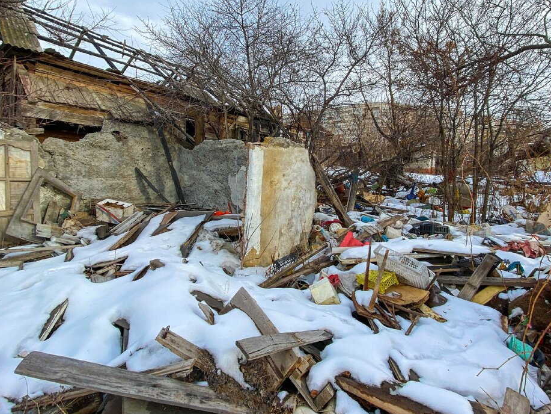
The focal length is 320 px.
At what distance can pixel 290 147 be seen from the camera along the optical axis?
490cm

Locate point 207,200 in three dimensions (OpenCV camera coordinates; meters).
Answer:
(-1.75, -0.18, 8.20)

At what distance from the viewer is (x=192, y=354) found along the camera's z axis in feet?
7.69

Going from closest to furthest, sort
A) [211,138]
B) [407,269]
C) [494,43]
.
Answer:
[407,269]
[494,43]
[211,138]

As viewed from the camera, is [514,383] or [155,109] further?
[155,109]

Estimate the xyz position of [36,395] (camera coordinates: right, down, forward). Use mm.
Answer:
(-1728, 1357, 2319)

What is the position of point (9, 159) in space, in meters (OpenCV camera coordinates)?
(-5.14, -0.91, 6.16)

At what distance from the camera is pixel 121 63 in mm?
7846

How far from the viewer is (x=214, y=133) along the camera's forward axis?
953cm

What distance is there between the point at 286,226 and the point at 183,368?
299cm

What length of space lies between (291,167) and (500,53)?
3231 millimetres

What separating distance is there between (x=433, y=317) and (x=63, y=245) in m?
5.95

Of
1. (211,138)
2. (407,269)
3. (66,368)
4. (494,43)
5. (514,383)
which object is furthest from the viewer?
(211,138)

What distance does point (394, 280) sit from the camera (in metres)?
3.62

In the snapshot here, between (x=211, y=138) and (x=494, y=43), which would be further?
(x=211, y=138)

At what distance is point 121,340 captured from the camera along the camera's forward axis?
2831 millimetres

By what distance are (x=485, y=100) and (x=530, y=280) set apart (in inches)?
215

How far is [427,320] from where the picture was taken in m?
3.24

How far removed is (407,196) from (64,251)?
935 centimetres

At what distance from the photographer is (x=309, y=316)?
3.13 m

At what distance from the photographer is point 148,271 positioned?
4.02 m

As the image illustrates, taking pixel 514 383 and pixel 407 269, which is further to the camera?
pixel 407 269

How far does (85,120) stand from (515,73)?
9.71 meters
